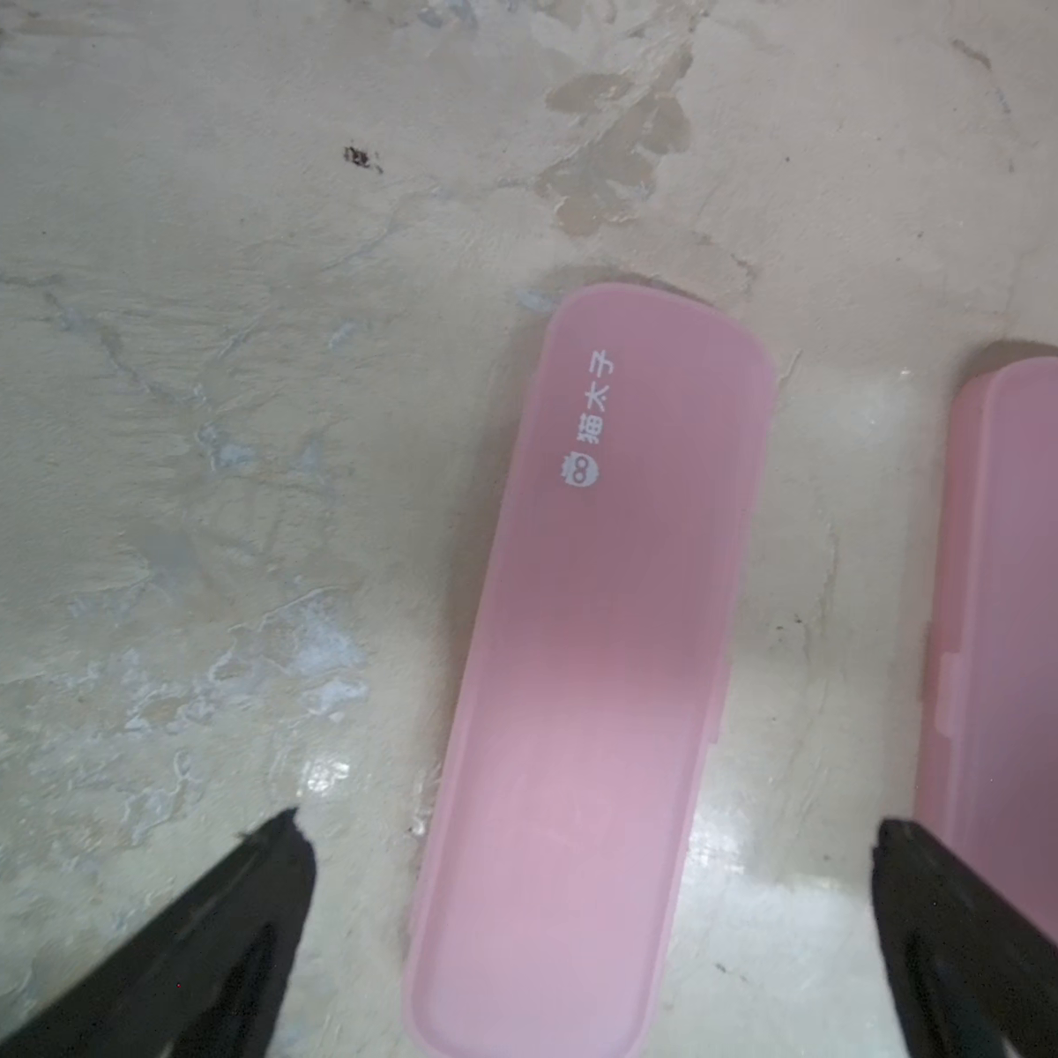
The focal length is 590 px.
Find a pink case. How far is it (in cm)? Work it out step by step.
Pixel: (592, 689)
Edges: (469, 655), (718, 711)
Size in the image = sqrt((718 - 469)^2 + (711 - 655)^2) = 255 px
Physical size: about 7.5 cm
Depth = focal length * physical size / size in the image = 590 * 7.5 / 255 = 17.4 cm
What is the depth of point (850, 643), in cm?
20.2
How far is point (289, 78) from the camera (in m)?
0.18
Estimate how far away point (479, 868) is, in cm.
16.4
